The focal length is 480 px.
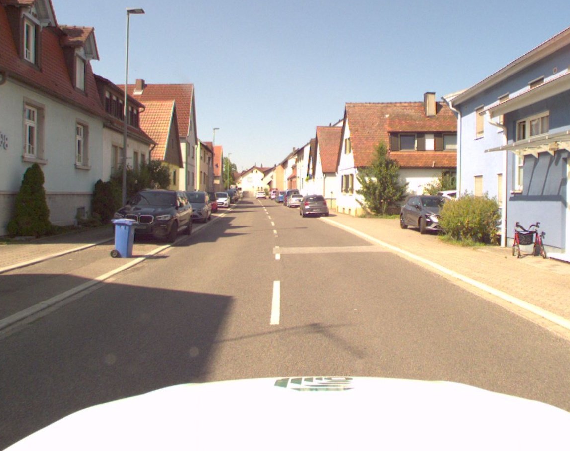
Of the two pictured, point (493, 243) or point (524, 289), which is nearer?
point (524, 289)

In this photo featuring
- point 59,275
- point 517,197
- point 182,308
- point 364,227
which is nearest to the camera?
point 182,308

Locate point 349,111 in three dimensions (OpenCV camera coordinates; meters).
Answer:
(4.66, -7.92, 33.07)

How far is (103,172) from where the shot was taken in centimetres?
2221

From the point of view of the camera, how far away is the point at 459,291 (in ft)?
24.7

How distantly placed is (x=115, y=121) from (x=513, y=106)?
18513mm

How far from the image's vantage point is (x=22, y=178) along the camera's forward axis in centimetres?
1445

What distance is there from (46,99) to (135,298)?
11.5 meters

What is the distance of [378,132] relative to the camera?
3163 centimetres

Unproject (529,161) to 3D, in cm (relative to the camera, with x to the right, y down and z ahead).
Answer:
(627, -162, 1190)

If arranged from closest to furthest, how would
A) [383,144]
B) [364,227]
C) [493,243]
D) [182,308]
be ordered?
1. [182,308]
2. [493,243]
3. [364,227]
4. [383,144]

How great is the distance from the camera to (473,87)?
18288 mm

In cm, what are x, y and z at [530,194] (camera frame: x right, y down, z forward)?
(627, -77, 1190)

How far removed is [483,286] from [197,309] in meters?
4.54

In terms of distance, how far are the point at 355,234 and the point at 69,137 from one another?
11329 mm

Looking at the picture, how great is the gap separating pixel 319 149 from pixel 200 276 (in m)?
37.3

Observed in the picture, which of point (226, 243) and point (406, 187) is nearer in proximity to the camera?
point (226, 243)

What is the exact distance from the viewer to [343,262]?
1102cm

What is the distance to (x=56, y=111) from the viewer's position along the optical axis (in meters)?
17.0

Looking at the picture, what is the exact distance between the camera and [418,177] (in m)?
29.8

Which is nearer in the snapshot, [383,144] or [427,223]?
[427,223]

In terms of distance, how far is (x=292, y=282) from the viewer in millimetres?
8598

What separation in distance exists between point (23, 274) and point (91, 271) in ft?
3.83
